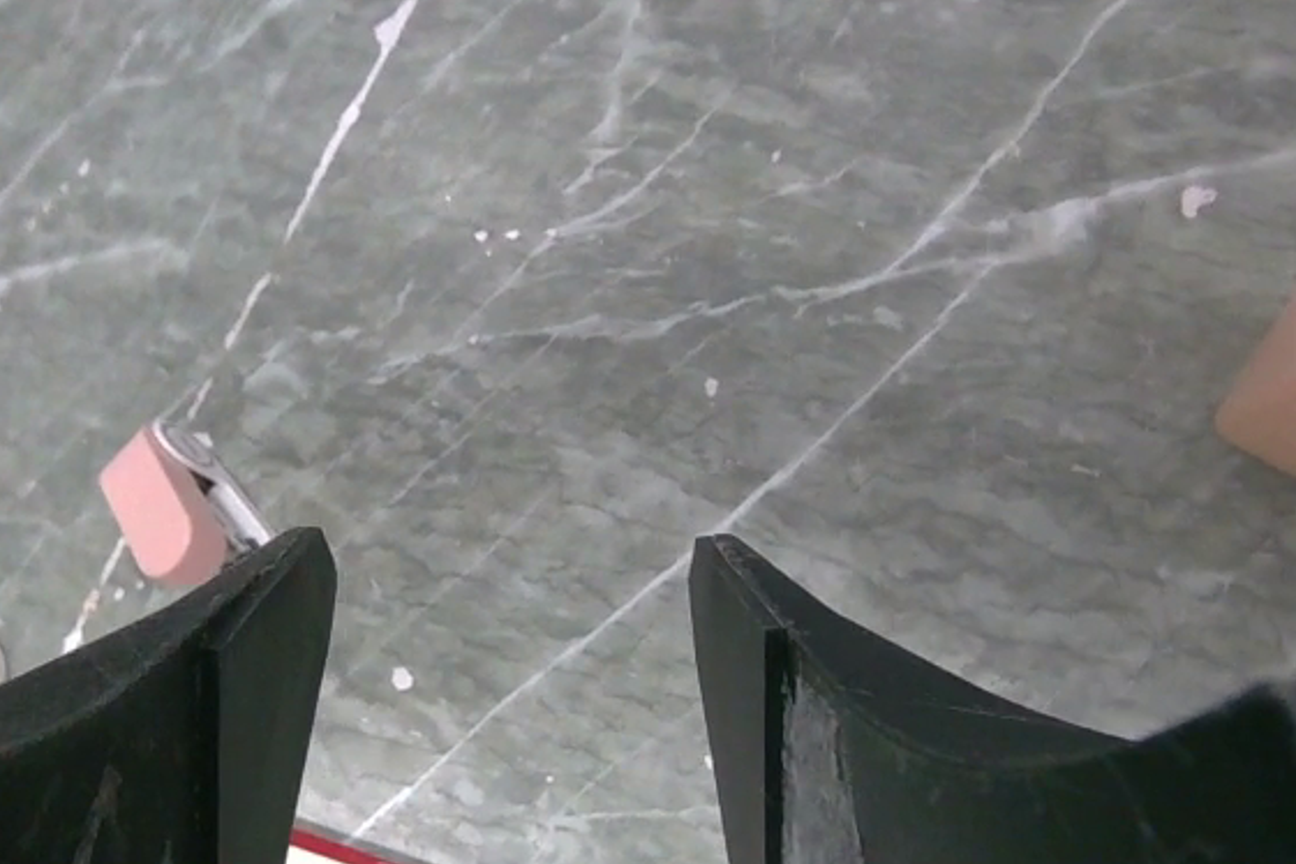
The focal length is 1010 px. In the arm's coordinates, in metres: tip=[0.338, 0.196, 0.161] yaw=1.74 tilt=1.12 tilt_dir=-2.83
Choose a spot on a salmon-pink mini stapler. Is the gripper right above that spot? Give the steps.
Salmon-pink mini stapler: pixel (185, 511)
Going straight down, the gripper lands at: (676, 611)
Gap right in the picture ≈ -0.138 m
Gap up in the picture ≈ 0.029 m
Picture right, in the arm's axes = (cos(yaw), sin(yaw)) = (cos(1.74), sin(1.74)) = (-0.168, 0.986)
Picture up, in the arm's axes = (-sin(yaw), cos(yaw)) = (-0.986, -0.168)
Move = gap right × picture right + gap up × picture up = -0.138 × (-0.168, 0.986) + 0.029 × (-0.986, -0.168) = (-0.005, -0.141) m
Goal = tip + move = (0.338, 0.196) + (-0.005, -0.141) = (0.333, 0.055) m
Length of the move = √((-0.005)² + (-0.141)²) = 0.141 m
Lined up (within 0.02 m)? 0.141 ≥ 0.02, so no
